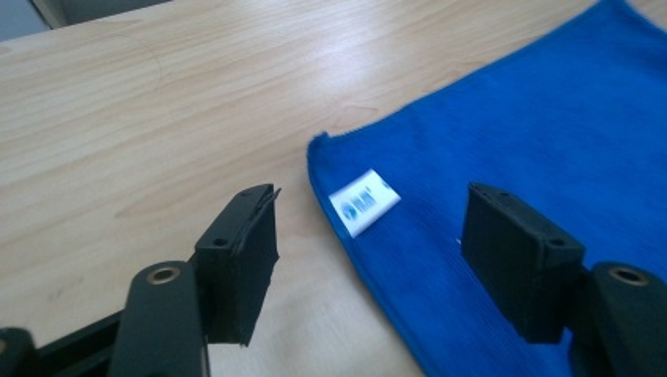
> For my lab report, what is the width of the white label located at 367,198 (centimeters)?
3.1cm
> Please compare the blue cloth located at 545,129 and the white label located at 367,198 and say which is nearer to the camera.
the white label
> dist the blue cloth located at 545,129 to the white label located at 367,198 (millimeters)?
126mm
